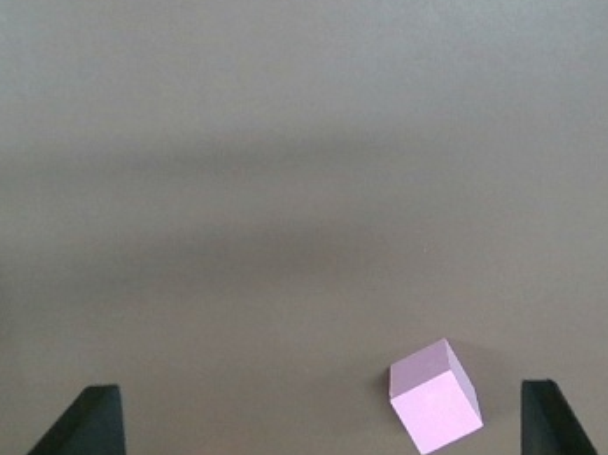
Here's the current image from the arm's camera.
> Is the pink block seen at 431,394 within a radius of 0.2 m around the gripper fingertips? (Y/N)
N
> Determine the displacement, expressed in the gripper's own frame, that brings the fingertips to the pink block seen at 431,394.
right: 0.068 m, down: 0.200 m and forward: 0.390 m
